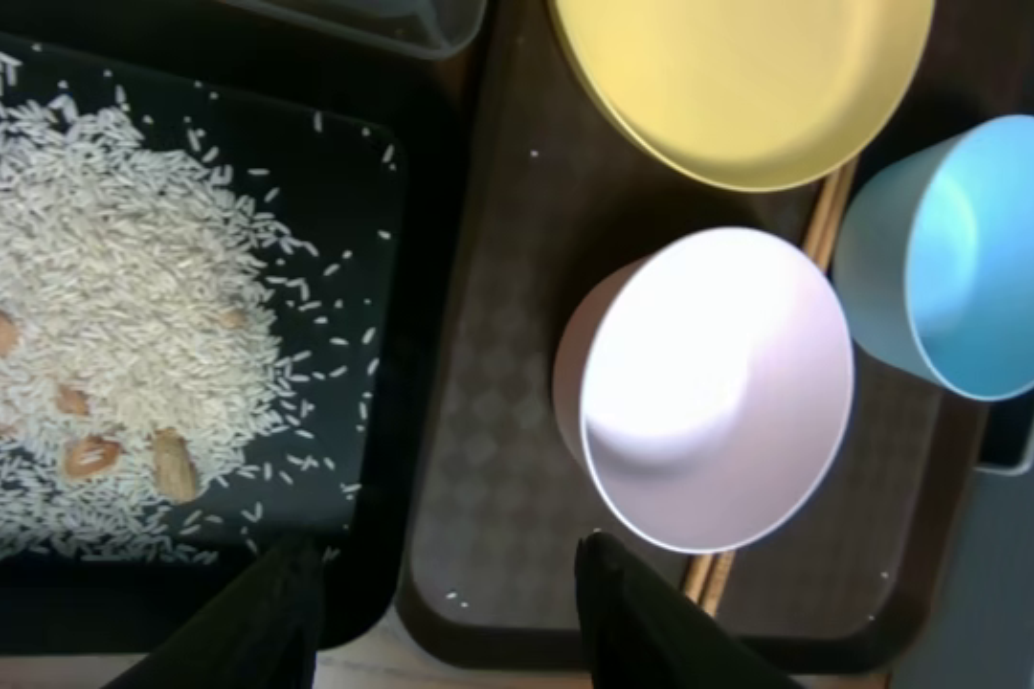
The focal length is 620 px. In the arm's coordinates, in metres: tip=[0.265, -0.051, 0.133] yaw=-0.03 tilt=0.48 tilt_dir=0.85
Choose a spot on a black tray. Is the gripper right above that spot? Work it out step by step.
Black tray: pixel (25, 605)
Spot straight below the gripper: (321, 402)
Error right in the image ~ -0.093 m
Error up in the image ~ -0.058 m
Image right, in the arm's axes = (cos(yaw), sin(yaw)) = (cos(-0.03), sin(-0.03)) = (1.000, -0.030)
Image up, in the arm's axes = (-sin(yaw), cos(yaw)) = (0.030, 1.000)
Move = error right * image right + error up * image up = -0.093 * (1.000, -0.030) + (-0.058) * (0.030, 1.000) = (-0.095, -0.055) m
Goal = tip + move = (0.265, -0.051) + (-0.095, -0.055) = (0.170, -0.106) m
Distance to move = sqrt((-0.095)**2 + (-0.055)**2) = 0.110 m
Lined up (within 0.02 m)? 0.110 >= 0.02, so no
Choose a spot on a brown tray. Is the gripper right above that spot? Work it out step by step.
Brown tray: pixel (579, 203)
Spot straight below the gripper: (321, 402)
Error right in the image ~ 0.102 m
Error up in the image ~ 0.076 m
Image right, in the arm's axes = (cos(yaw), sin(yaw)) = (cos(-0.03), sin(-0.03)) = (1.000, -0.030)
Image up, in the arm's axes = (-sin(yaw), cos(yaw)) = (0.030, 1.000)
Move = error right * image right + error up * image up = 0.102 * (1.000, -0.030) + 0.076 * (0.030, 1.000) = (0.104, 0.073) m
Goal = tip + move = (0.265, -0.051) + (0.104, 0.073) = (0.369, 0.022) m
Distance to move = sqrt(0.104**2 + 0.073**2) = 0.127 m
Lined up (within 0.02 m)? 0.127 >= 0.02, so no
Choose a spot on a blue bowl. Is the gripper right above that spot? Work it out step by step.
Blue bowl: pixel (944, 247)
Spot straight below the gripper: (321, 402)
Error right in the image ~ 0.306 m
Error up in the image ~ 0.065 m
Image right, in the arm's axes = (cos(yaw), sin(yaw)) = (cos(-0.03), sin(-0.03)) = (1.000, -0.030)
Image up, in the arm's axes = (-sin(yaw), cos(yaw)) = (0.030, 1.000)
Move = error right * image right + error up * image up = 0.306 * (1.000, -0.030) + 0.065 * (0.030, 1.000) = (0.308, 0.056) m
Goal = tip + move = (0.265, -0.051) + (0.308, 0.056) = (0.573, 0.005) m
Distance to move = sqrt(0.308**2 + 0.056**2) = 0.313 m
Lined up (within 0.02 m)? 0.313 >= 0.02, so no
